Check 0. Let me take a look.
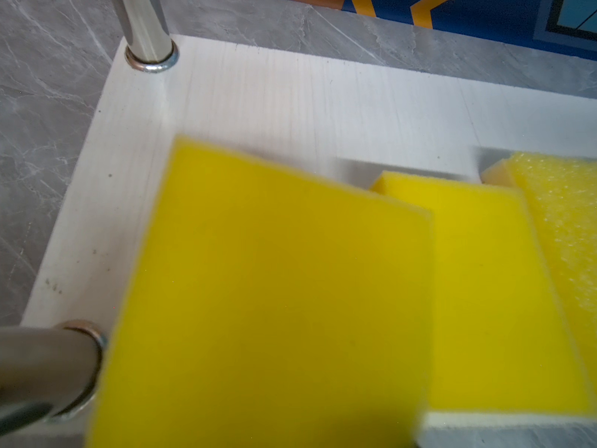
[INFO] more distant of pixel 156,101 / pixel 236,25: pixel 236,25
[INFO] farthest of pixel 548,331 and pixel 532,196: pixel 532,196
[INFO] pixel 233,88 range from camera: 5.8 inches
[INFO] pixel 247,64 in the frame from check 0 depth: 6.2 inches
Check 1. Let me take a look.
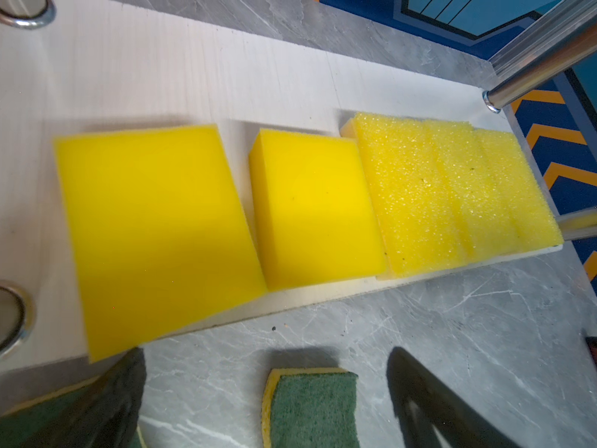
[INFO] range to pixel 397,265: 6.7 inches
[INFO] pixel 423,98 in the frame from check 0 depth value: 7.2 inches
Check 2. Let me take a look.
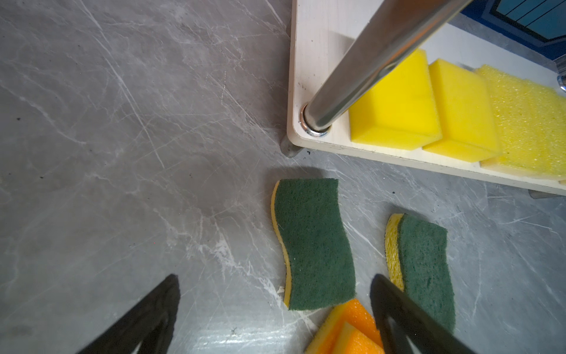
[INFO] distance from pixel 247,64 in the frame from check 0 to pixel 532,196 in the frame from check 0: 6.8 inches
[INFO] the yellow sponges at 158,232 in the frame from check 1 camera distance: 3.9 inches
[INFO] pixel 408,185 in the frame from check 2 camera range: 10.7 inches
